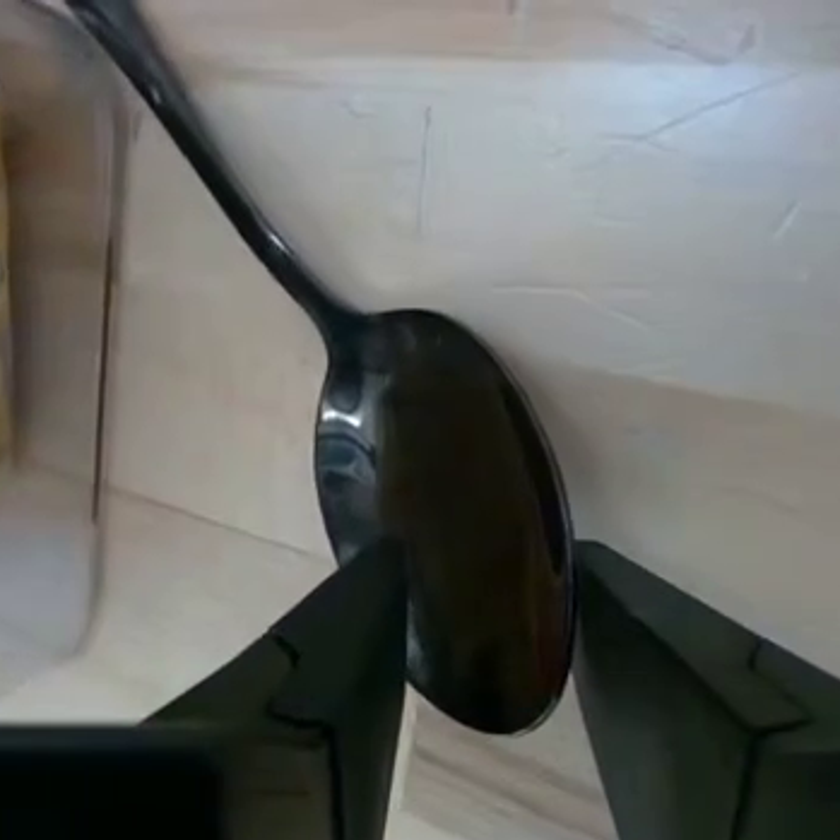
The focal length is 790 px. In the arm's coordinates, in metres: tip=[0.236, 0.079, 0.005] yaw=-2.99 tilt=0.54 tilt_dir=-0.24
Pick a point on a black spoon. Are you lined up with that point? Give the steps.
Black spoon: pixel (434, 465)
Where the gripper would land: (494, 568)
Gap right in the image ≈ -0.011 m
Gap up in the image ≈ 0.014 m
Image right, in the arm's axes = (cos(yaw), sin(yaw)) = (cos(-2.99), sin(-2.99)) = (-0.989, -0.151)
Image up, in the arm's axes = (-sin(yaw), cos(yaw)) = (0.151, -0.989)
Move = gap right * image right + gap up * image up = -0.011 * (-0.989, -0.151) + 0.014 * (0.151, -0.989) = (0.013, -0.012) m
Goal = tip + move = (0.236, 0.079) + (0.013, -0.012) = (0.249, 0.067) m
Length of the move = sqrt(0.013^2 + (-0.012)^2) = 0.018 m
Lined up (within 0.02 m)? 0.018 < 0.02, so yes
